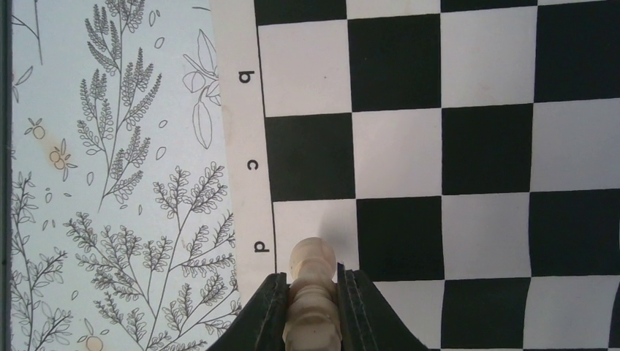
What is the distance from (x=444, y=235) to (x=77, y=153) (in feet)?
0.563

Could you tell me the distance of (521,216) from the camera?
0.443 feet

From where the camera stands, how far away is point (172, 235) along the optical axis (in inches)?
5.79

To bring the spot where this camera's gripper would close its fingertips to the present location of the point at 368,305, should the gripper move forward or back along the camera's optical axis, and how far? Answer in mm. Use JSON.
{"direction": "back", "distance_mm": 25}

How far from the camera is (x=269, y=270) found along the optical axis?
0.146 meters

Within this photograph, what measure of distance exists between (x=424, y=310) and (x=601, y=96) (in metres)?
0.116

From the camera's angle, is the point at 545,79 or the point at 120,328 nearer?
the point at 545,79

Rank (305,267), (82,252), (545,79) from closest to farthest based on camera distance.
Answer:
1. (305,267)
2. (545,79)
3. (82,252)

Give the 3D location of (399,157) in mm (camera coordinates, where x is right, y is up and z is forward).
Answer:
(38, 9, 134)

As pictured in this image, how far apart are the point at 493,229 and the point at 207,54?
14.5 cm

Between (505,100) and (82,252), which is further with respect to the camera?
(82,252)

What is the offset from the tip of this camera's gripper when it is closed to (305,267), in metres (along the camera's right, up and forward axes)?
(-0.004, 0.004, 0.010)

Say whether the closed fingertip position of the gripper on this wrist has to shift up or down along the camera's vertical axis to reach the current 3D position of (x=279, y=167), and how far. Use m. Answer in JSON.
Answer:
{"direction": "up", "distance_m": 0.039}

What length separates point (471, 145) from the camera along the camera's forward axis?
0.132 meters

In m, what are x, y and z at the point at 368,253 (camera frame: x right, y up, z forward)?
(0.026, -0.034, 0.142)

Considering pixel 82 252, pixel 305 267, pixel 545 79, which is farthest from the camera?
pixel 82 252

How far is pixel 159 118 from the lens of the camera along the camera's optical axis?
13.9 centimetres

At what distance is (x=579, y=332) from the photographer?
0.464 ft

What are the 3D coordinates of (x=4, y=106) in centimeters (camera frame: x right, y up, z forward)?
(-14.0, 3.3, 14.2)

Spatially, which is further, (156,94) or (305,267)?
(156,94)

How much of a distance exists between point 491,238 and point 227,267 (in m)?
0.121

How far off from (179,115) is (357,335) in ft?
0.383

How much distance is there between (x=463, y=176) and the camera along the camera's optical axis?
0.134 metres

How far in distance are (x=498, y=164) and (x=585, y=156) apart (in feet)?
0.116

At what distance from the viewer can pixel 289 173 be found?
138mm

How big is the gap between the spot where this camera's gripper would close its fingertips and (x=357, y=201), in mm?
53

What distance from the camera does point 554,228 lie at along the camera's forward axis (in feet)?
0.443
